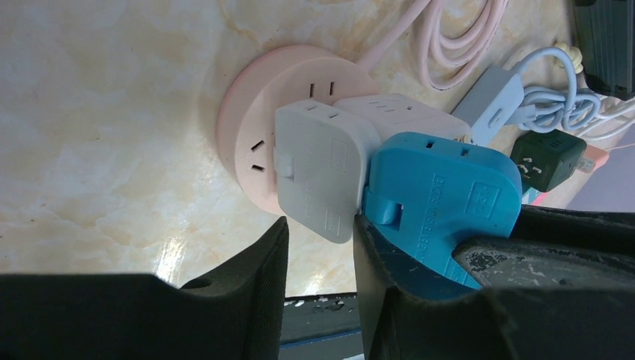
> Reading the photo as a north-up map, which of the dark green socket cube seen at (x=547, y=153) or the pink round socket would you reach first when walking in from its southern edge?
The dark green socket cube
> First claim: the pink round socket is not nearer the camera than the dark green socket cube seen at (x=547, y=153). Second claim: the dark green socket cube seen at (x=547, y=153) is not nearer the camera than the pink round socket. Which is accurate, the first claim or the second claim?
The second claim
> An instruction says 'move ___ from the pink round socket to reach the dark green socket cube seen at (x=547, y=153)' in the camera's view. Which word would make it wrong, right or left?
Left
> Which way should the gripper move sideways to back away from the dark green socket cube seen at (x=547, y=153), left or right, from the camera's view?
Left
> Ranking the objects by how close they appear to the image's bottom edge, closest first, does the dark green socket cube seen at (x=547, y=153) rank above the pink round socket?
Yes
